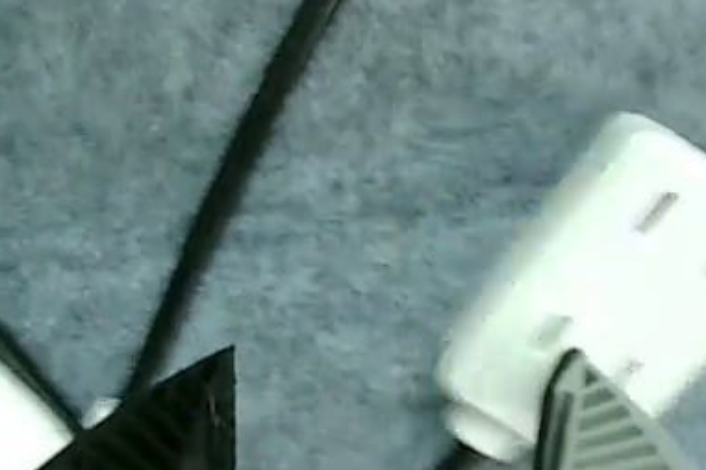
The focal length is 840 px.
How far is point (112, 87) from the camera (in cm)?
13.5
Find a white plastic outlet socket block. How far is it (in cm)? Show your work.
Position in the image: (636, 272)
Edge pixels: (515, 237), (695, 381)
Apparent span = √((695 − 515)² + (381 − 237)²) = 231 px
Real span ≈ 3.4 cm
Depth = focal length × real span ÷ apparent span = 840 × 3.4 ÷ 231 = 12.4 cm
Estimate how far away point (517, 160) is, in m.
0.127
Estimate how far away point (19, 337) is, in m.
0.150
